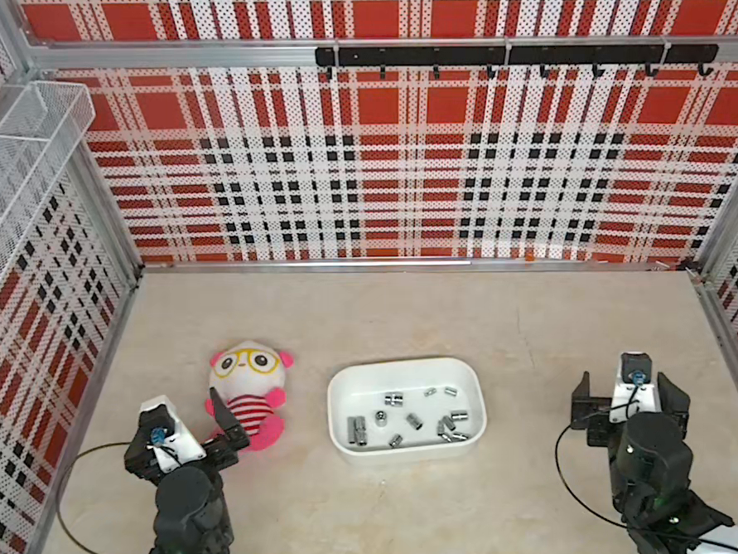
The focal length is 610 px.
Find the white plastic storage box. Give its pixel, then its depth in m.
(377, 405), 1.028 m
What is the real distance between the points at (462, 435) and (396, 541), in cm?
20.0
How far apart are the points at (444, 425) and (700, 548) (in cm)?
46.4
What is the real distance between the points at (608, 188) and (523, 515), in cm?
63.6
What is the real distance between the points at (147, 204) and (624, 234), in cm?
94.8
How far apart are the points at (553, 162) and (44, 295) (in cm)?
90.6
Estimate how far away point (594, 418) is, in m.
0.75
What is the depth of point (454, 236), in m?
1.26
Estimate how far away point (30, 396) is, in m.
0.94
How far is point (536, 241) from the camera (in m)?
1.28
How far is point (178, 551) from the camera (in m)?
0.65
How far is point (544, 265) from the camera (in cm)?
128.5
